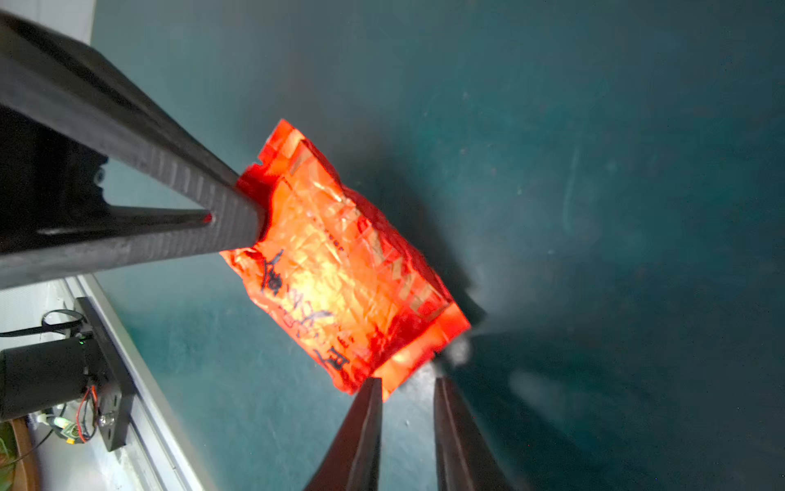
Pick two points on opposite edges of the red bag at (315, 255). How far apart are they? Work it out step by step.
Actual size ≈ 8.9 cm
Edges: (240, 178), (421, 364)
Apparent size = sqrt((421 - 240)^2 + (364 - 178)^2) = 260 px
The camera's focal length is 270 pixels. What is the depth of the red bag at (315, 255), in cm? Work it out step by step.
Depth = focal length * actual size / apparent size = 270 * 8.9 / 260 = 9.2 cm
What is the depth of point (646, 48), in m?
0.086
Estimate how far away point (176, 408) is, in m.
0.224
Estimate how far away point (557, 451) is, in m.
0.091
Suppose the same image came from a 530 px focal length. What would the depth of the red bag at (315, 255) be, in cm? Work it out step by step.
Depth = focal length * actual size / apparent size = 530 * 8.9 / 260 = 18.1 cm
